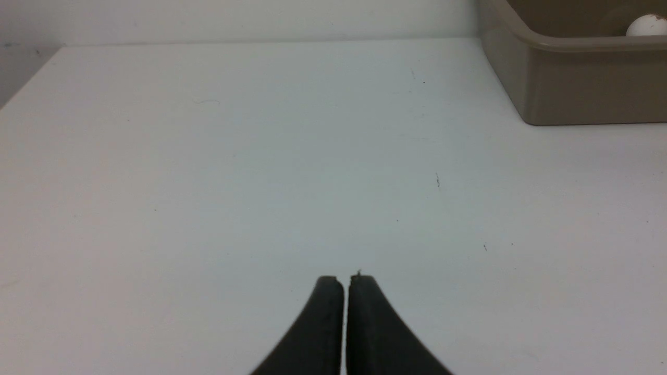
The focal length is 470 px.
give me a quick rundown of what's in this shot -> A mostly bare white surface with a few dark marks, a brown open container holding a white rounded object at the top right, and dark gripper fingers at the bottom.
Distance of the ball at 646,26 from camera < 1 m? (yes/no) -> yes
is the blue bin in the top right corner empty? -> The bin is brown, not blue, and has a white rounded object in it.
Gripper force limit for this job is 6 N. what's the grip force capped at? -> 6 N
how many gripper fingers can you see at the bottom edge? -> There are two gripper fingers visible.
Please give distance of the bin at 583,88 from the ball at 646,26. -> 0.184 m
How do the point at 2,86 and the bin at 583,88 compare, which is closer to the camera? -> the bin at 583,88
